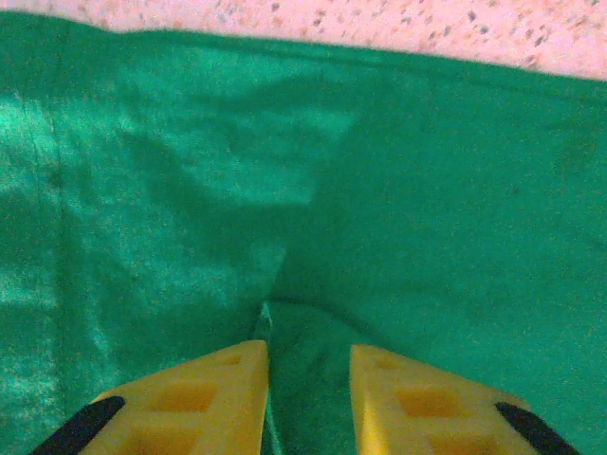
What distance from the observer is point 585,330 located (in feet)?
0.421

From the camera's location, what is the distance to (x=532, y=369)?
0.414ft

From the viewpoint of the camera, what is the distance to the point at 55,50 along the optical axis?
0.110m

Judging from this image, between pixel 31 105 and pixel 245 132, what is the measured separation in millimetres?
63

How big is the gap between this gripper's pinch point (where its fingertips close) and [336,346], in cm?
2.5

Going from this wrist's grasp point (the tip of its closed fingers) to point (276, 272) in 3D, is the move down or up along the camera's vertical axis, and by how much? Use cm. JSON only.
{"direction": "up", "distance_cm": 2.0}

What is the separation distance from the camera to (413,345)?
12.1 centimetres

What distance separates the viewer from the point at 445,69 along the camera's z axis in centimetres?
12.5

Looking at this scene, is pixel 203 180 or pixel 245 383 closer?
pixel 245 383

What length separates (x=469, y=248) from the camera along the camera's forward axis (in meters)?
0.124

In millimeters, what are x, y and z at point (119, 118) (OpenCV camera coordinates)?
(-56, -33, 111)

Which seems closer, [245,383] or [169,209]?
[245,383]

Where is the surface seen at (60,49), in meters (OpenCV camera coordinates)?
(-0.073, -0.053, 0.110)

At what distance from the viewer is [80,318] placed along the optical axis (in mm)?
109

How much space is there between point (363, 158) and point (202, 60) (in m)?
0.060

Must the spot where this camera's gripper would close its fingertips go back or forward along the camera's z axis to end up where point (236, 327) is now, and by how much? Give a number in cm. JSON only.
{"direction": "forward", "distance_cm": 2.2}

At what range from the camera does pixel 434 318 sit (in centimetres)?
12.2

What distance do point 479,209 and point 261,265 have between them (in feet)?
0.247

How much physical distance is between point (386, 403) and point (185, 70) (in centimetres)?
10.7

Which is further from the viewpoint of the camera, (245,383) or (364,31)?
(364,31)

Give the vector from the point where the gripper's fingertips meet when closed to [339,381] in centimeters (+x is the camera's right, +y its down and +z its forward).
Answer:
(1.0, 1.5, 2.4)

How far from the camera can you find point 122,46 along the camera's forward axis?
0.112 metres

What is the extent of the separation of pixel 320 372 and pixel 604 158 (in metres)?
0.124

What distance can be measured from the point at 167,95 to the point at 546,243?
13.5 cm

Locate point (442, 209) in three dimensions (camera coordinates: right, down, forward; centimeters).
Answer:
(4.6, -0.6, 12.3)
